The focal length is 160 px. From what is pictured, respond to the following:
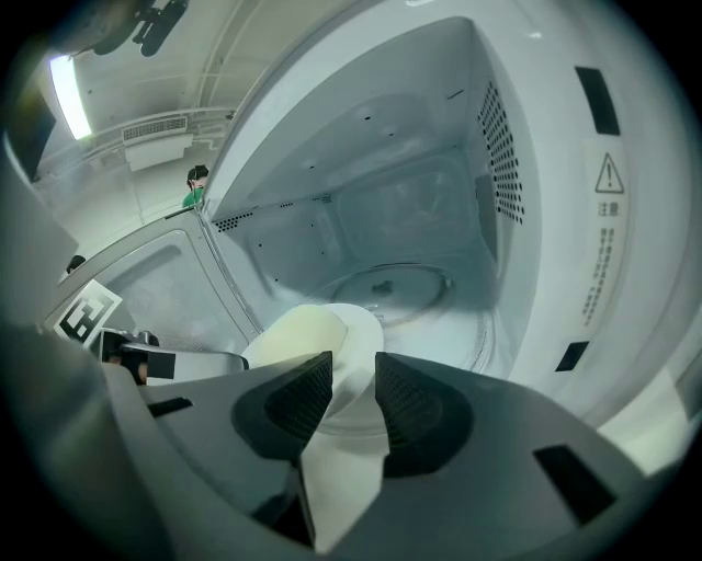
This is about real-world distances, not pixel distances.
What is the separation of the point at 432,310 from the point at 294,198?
0.911 feet

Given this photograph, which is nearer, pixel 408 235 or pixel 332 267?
pixel 408 235

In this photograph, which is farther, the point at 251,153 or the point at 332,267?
the point at 332,267

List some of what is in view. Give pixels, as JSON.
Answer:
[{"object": "glass turntable", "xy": [384, 288]}]

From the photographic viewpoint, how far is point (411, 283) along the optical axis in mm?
224

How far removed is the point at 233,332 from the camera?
0.199 meters

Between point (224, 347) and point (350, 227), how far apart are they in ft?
1.089

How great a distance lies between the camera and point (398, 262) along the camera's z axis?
1.036 ft

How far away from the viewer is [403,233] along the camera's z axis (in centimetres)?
31.6

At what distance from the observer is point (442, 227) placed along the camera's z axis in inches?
10.60

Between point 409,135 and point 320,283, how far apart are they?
287 millimetres

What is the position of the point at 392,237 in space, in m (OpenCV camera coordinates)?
(0.079, -0.077, 0.331)

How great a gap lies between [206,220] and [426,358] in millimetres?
288

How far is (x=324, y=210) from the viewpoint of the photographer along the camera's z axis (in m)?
0.350

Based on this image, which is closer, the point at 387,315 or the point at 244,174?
the point at 244,174

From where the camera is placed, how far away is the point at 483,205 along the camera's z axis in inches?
5.47

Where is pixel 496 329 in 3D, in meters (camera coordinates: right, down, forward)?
(0.103, 0.040, 0.095)

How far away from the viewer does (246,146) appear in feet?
0.258
